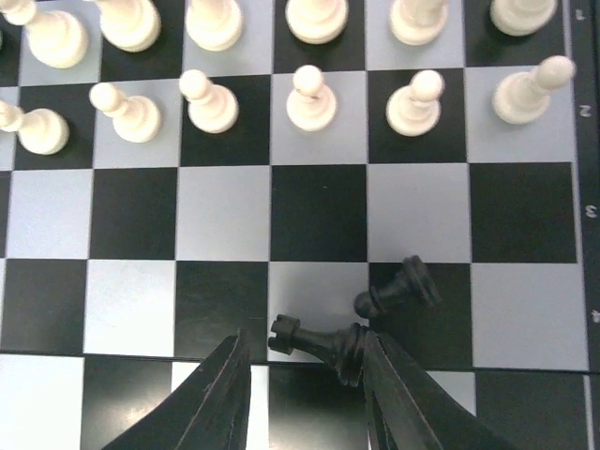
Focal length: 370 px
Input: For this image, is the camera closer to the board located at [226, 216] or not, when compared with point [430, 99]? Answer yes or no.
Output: no
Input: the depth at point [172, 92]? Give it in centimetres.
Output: 12.6 centimetres
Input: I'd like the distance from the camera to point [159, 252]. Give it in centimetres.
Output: 12.2 centimetres
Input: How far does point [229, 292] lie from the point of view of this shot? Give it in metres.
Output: 0.119 metres
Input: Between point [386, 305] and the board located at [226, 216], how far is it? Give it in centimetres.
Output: 5.8 centimetres
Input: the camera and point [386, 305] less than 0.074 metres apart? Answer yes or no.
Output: no
